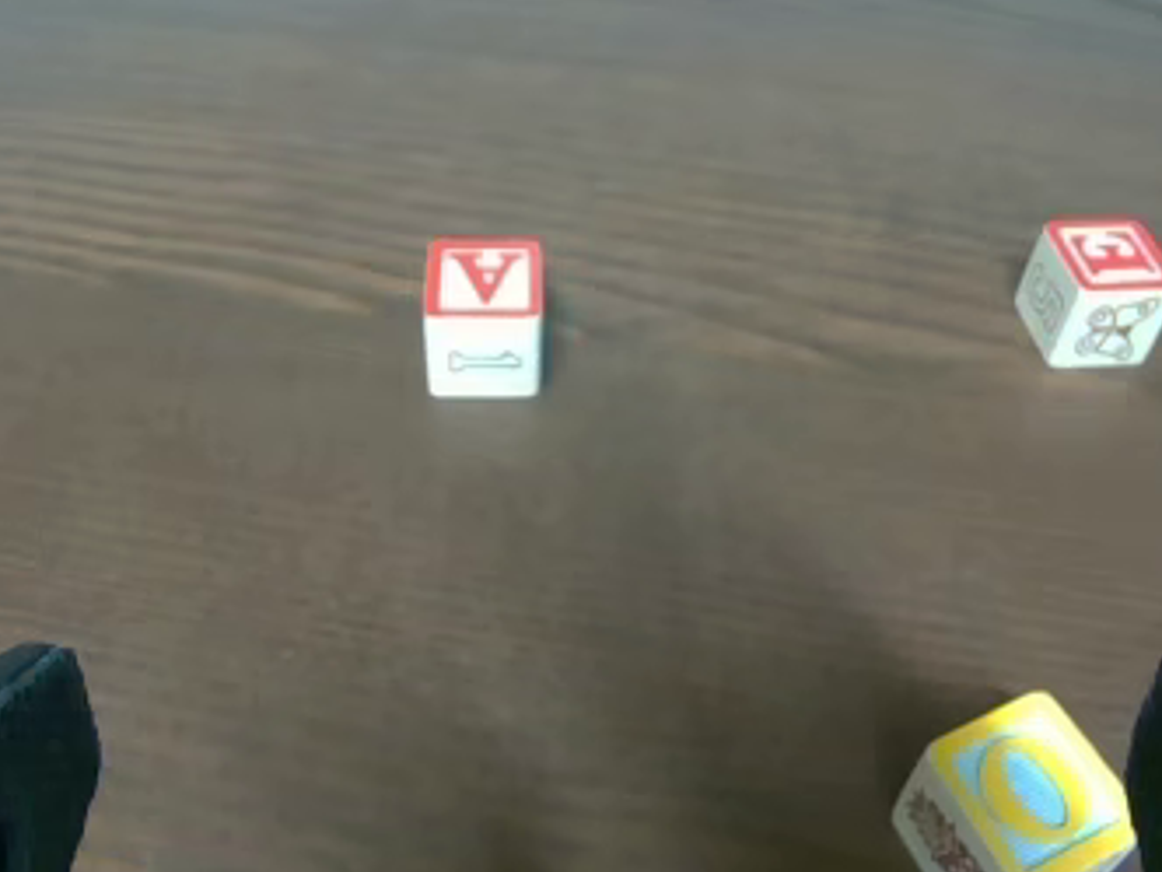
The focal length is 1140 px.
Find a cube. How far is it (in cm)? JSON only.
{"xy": [481, 302], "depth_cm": 29.0}
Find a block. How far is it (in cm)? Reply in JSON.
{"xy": [1009, 814], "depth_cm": 20.2}
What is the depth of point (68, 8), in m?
0.44
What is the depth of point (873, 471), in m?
0.30
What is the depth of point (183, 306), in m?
0.33
